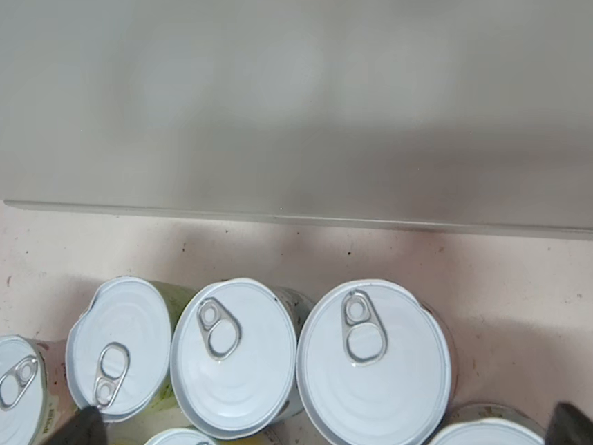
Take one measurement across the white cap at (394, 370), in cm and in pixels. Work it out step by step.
Actual size ≈ 7.4 cm
Endpoints: (297, 370), (450, 370)
Size in pixels = 450 - 297 = 153 px
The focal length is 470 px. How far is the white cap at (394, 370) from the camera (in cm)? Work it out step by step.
Distance = focal length * actual size / size in pixels = 470 * 7.4 / 153 = 22.7 cm
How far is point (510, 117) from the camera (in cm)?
13.2
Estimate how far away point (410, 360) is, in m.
0.216
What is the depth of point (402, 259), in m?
0.291
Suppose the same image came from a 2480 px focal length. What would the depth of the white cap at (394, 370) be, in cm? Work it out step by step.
Distance = focal length * actual size / size in pixels = 2480 * 7.4 / 153 = 119.9 cm
